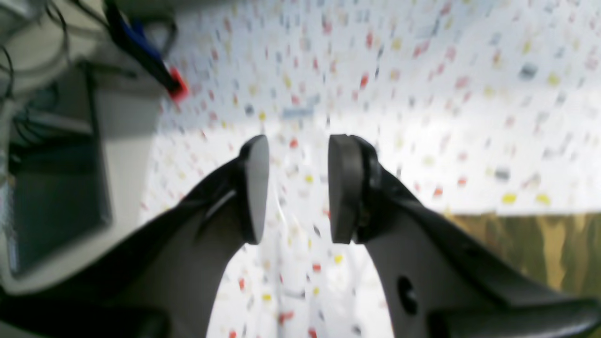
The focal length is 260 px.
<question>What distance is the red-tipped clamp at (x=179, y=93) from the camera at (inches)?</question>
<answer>Estimated at 15.2 inches.</answer>
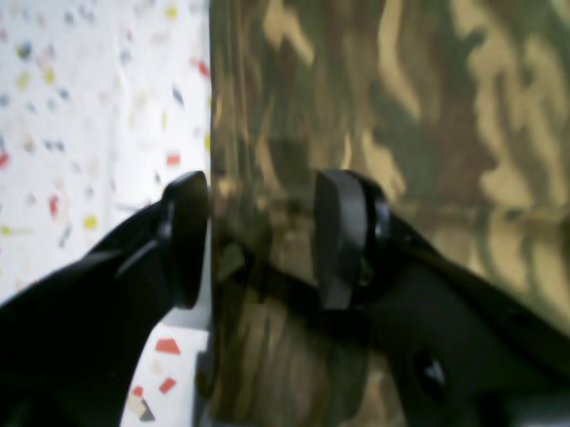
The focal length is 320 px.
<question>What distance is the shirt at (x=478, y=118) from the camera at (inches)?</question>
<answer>Estimated at 5.6 inches.</answer>
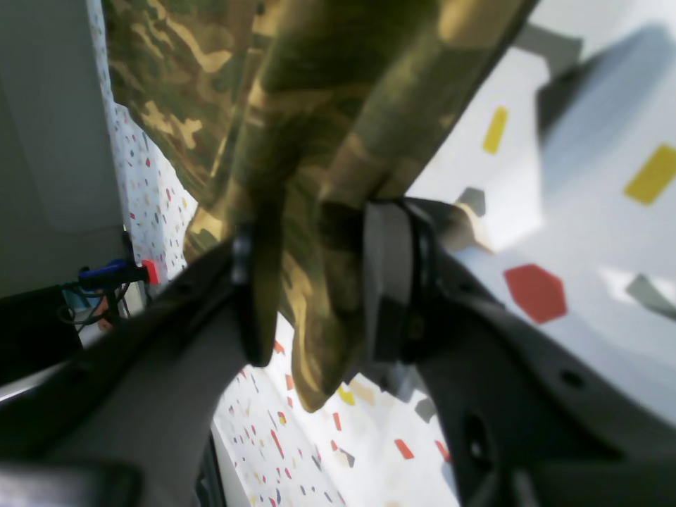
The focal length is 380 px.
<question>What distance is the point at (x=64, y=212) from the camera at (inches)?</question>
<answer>Estimated at 22.0 inches.</answer>
